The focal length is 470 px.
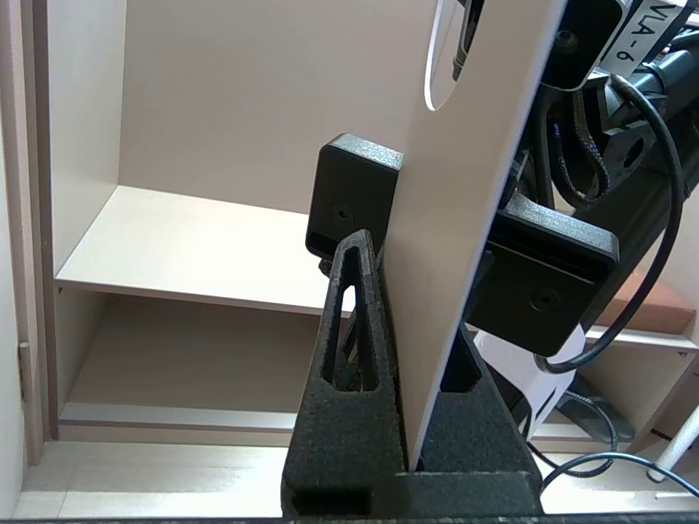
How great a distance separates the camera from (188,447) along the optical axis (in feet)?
3.39

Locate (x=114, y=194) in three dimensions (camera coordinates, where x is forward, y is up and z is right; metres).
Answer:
(1.055, 0.154, -0.534)

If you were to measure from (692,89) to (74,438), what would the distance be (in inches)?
44.86

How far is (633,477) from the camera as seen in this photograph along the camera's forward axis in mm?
1249

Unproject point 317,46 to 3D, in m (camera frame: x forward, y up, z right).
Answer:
(1.036, 0.475, -0.071)

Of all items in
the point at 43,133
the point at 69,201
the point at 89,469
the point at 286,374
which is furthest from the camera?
the point at 286,374

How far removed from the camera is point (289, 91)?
107.0 cm

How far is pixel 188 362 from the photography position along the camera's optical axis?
3.895 feet

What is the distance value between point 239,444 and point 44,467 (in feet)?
1.29

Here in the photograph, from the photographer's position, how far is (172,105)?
1022 millimetres

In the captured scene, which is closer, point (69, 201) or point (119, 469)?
point (69, 201)

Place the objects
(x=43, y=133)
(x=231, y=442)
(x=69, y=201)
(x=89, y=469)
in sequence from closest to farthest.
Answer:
(x=43, y=133), (x=69, y=201), (x=89, y=469), (x=231, y=442)

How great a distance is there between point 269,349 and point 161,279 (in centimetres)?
51.3

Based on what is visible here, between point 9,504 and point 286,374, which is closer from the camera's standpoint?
point 9,504

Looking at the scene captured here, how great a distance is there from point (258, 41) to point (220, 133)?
0.21 metres

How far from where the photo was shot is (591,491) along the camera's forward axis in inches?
45.14

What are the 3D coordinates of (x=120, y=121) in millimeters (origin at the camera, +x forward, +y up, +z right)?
(1010, 305, -499)

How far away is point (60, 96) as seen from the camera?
2.153 feet

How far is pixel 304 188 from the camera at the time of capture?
118.6 centimetres

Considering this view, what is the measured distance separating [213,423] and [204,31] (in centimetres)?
84.9

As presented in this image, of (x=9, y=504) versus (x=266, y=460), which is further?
(x=266, y=460)

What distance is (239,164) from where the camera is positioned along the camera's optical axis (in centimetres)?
112.9

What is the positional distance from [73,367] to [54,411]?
0.332 feet
